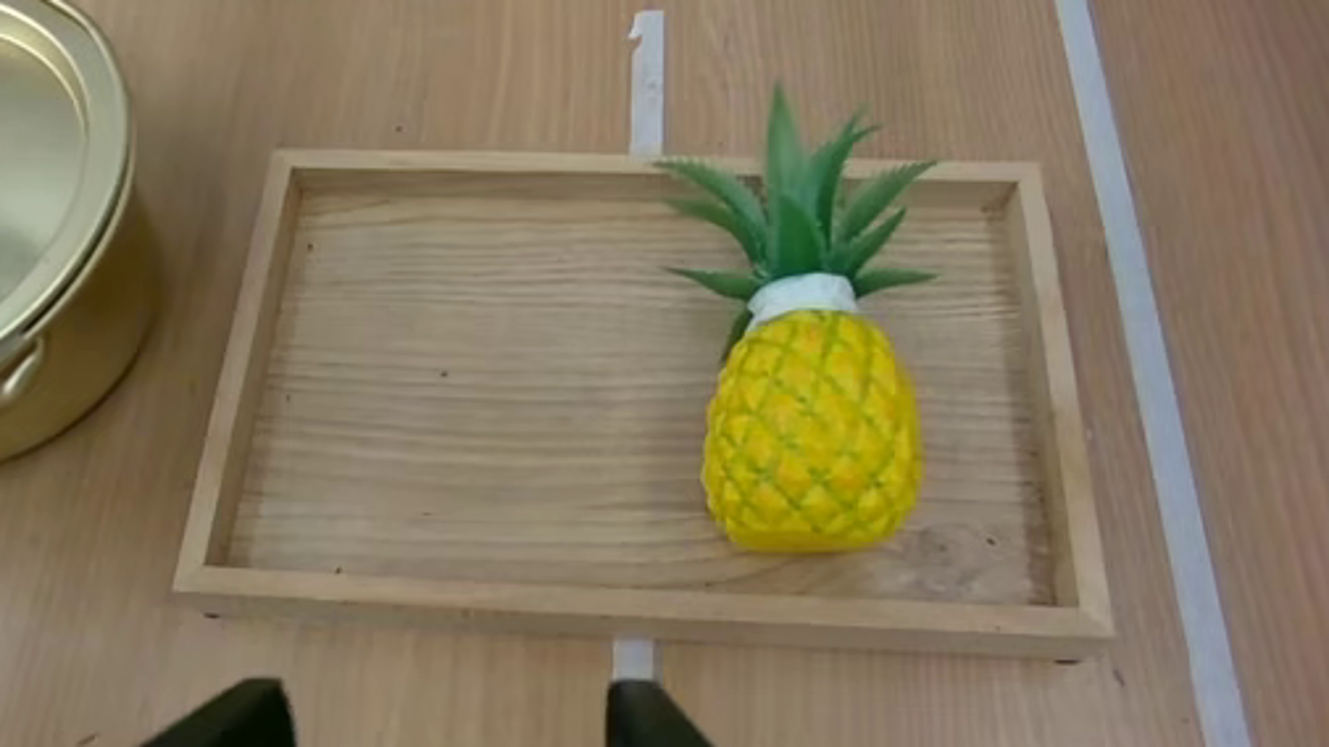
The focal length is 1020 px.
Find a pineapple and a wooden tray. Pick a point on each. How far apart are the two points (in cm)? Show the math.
Pineapple: at (811, 437), depth: about 25.4 cm
Wooden tray: at (456, 435), depth: about 32.2 cm
Offset across the image: about 9.5 cm
Depth offset = 32.2 - 25.4 = 6.8 cm
Total distance = sqrt(offset across the image^2 + depth offset^2) = sqrt(9.5^2 + 6.8^2) = 11.7 cm
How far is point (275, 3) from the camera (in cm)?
41.6
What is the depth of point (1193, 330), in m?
0.33
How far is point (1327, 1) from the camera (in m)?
0.38
